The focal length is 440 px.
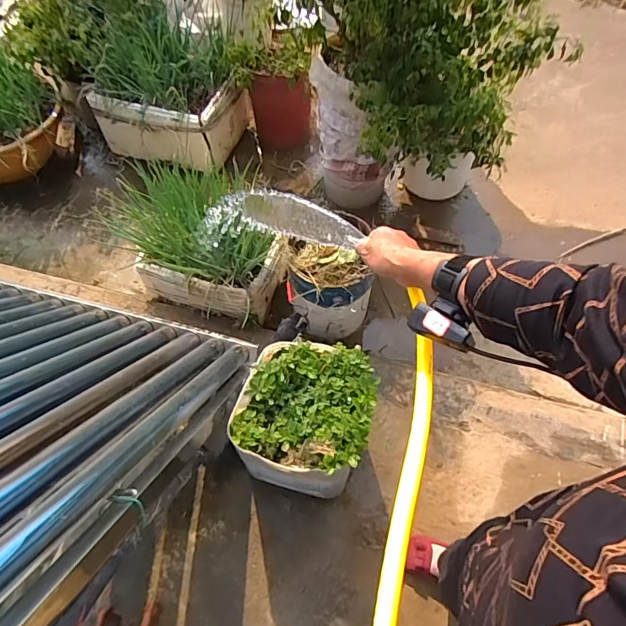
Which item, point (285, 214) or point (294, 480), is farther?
point (294, 480)

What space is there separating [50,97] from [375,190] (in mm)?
1318

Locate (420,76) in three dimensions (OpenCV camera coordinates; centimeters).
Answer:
(32.4, -71.1, 133.5)

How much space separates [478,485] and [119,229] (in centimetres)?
161.2

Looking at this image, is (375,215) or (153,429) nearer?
(153,429)

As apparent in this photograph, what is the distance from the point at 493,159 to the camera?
5.327ft

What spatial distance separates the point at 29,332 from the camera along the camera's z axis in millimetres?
1149

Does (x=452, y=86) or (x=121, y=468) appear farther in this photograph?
(x=452, y=86)

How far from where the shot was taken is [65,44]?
1654mm

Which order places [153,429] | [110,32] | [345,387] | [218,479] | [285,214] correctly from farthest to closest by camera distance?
[110,32], [218,479], [345,387], [153,429], [285,214]

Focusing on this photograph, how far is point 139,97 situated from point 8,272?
79.7 centimetres

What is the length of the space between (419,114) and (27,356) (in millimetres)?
1247

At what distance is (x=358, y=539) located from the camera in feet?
3.72

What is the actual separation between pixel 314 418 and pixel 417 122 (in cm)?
93.0

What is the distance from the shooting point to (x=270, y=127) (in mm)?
2059

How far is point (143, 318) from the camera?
1362 millimetres

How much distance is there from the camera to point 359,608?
3.434 feet

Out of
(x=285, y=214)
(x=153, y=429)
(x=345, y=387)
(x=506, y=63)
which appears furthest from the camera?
(x=506, y=63)

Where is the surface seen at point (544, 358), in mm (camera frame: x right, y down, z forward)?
(199, 39, 382)

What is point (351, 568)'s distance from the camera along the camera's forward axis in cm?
109.3

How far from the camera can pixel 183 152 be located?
72.04 inches

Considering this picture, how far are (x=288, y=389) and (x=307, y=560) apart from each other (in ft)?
1.47

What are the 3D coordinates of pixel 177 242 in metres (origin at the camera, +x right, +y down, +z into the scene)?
(-0.405, -0.211, 1.325)
